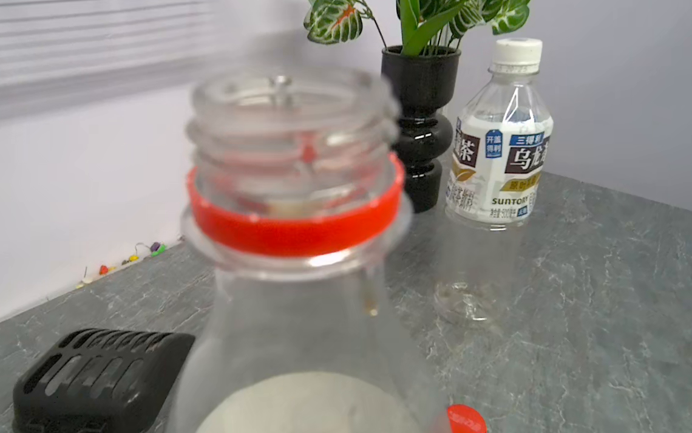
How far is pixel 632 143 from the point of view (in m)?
0.646

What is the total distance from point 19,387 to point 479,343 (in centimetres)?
35.4

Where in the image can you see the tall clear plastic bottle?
[286, 294]

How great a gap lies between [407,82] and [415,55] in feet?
0.090

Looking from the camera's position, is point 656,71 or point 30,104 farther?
point 656,71

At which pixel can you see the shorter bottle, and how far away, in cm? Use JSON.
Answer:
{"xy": [498, 169], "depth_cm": 31.1}

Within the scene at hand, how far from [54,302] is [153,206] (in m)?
0.156

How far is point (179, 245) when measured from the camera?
0.472 metres

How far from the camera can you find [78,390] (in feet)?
0.837

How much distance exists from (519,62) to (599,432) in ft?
0.791

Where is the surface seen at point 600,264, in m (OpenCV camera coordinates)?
(0.267, 0.050, 0.461)

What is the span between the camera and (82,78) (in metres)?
0.401

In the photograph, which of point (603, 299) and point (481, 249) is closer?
point (481, 249)

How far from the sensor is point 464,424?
271 mm

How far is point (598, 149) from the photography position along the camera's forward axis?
26.57 inches

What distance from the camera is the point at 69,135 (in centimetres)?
40.7

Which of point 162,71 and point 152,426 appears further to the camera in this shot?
point 162,71

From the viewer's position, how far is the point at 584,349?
352 millimetres

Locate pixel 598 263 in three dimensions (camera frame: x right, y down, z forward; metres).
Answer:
(0.268, 0.049, 0.464)
